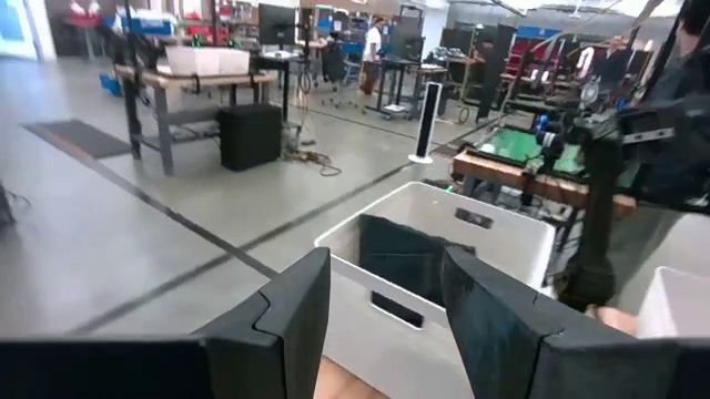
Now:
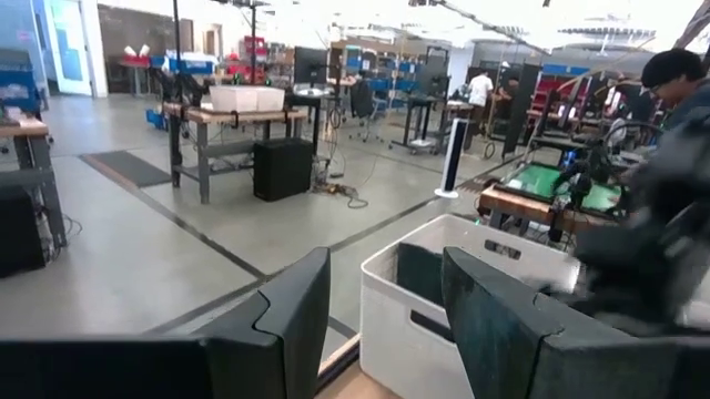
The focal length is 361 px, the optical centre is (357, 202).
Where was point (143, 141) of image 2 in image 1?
[98, 108]
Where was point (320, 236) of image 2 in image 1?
[291, 206]
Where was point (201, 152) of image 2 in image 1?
[161, 120]
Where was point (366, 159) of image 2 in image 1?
[339, 125]
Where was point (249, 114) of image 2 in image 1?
[211, 78]
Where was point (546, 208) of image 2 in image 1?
[518, 173]
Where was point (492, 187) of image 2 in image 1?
[465, 152]
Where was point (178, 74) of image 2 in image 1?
[129, 34]
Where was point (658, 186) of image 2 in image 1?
moved
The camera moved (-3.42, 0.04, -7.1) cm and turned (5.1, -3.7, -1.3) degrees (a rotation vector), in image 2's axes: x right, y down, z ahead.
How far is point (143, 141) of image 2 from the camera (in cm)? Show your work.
In image 1: (98, 108)
Lens distortion: small
Without the rotation = (98, 108) rotated by (-5.1, 3.7, 1.3) degrees = (138, 140)
Disparity in x = 138 - 143 = -5 px, too small to triangulate
Depth ~ 506.6 cm
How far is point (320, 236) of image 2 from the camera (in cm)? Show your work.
In image 1: (291, 206)
Lens distortion: small
Without the rotation = (291, 206) rotated by (-5.1, 3.7, 1.3) degrees = (314, 237)
Disparity in x = 314 - 320 = -6 px, too small to triangulate
Depth ~ 315.9 cm
